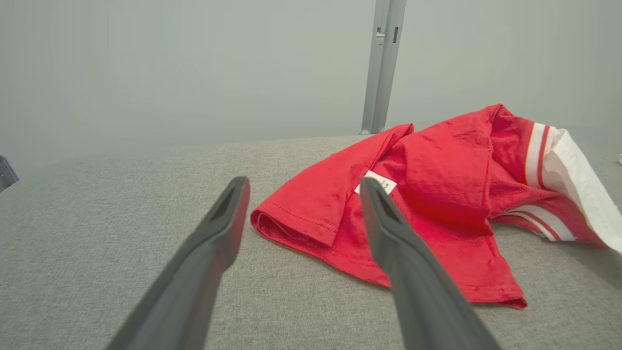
Input: The garment seen at x=432, y=186 — depth?
Output: 0.254 meters
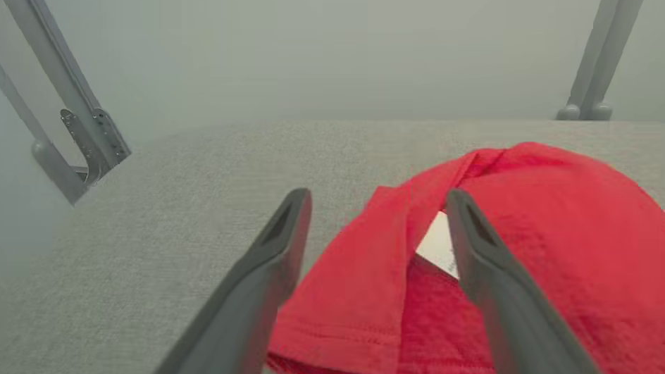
Input: Pixel x=322, y=136 — depth?
Output: 0.370 meters
